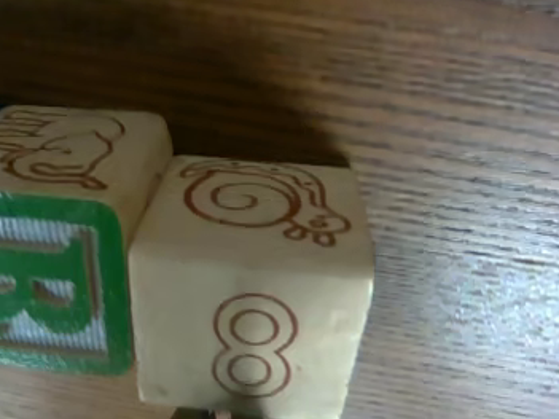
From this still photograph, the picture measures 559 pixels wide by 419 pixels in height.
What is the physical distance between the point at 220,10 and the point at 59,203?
0.126 feet

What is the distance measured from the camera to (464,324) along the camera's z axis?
10.5 cm

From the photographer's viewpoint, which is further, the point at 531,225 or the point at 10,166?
the point at 531,225

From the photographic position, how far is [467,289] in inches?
3.97

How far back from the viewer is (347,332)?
2.60 inches

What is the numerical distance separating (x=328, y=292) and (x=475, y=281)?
0.048m

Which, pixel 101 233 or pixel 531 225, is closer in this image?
pixel 101 233

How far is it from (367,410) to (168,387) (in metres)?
0.061

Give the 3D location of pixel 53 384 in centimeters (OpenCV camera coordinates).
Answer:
(-5.5, 4.3, 11.8)

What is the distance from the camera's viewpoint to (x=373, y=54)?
0.081 m

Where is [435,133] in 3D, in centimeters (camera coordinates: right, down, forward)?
(2.5, -1.2, 8.7)

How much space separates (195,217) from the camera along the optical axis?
2.69 inches

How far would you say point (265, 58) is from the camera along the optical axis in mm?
81

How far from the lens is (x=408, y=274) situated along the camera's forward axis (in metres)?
0.100

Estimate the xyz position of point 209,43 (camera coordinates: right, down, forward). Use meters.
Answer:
(-0.011, -0.025, 0.080)

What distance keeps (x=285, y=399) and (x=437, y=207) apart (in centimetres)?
4.3

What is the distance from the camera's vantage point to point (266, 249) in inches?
2.50

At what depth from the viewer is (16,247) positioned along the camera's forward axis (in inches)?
2.42

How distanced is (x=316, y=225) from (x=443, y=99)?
0.031 metres

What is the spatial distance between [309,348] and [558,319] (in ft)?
0.199

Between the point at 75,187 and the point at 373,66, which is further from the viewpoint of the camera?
the point at 373,66
